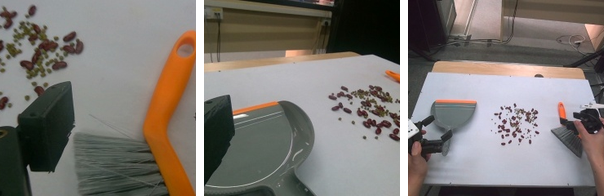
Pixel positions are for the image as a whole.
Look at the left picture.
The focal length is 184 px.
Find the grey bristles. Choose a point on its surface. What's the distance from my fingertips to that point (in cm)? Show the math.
Where the fingertips would meet: at (136, 105), depth ≈ 11.2 cm
Grey bristles: at (116, 166), depth ≈ 14.9 cm
Forward = object depth - fingertip depth = 14.9 - 11.2 = 3.7 cm
Right of the fingertips ≈ -1.3 cm
Down from the fingertips ≈ 5.2 cm
Distance = sqrt(forward^2 + right^2 + down^2) = sqrt(3.7^2 + (-1.3)^2 + 5.2^2) = 6.5 cm
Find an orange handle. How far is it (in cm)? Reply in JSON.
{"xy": [169, 98], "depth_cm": 15.4}
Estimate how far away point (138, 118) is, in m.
0.16
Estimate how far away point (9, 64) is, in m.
0.21
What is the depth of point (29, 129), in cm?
6.9
